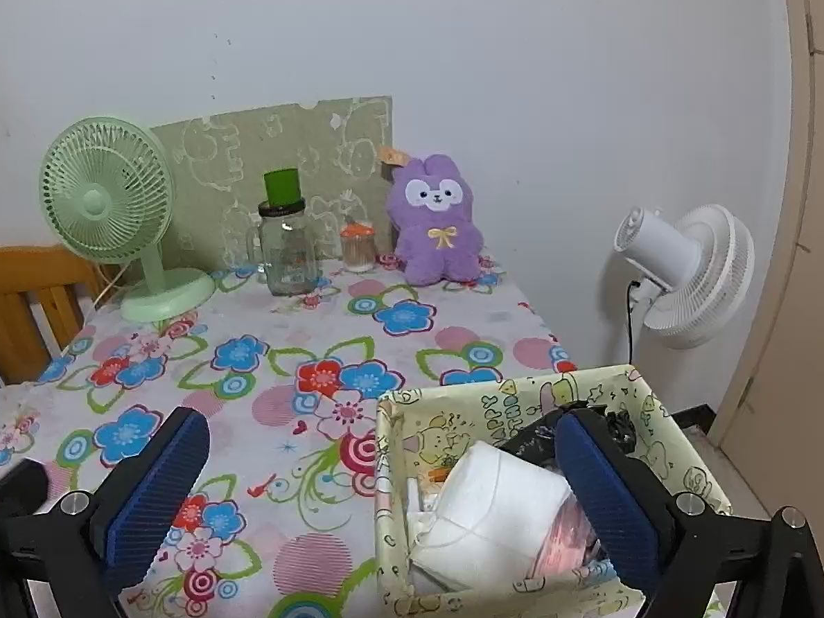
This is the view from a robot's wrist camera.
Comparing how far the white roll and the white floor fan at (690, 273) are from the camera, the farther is the white floor fan.
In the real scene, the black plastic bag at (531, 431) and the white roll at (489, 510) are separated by 0.069 m, point to point.
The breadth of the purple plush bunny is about 0.117 m.
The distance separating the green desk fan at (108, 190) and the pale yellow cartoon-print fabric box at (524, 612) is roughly 0.600 m.
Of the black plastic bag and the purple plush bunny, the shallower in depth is the black plastic bag.
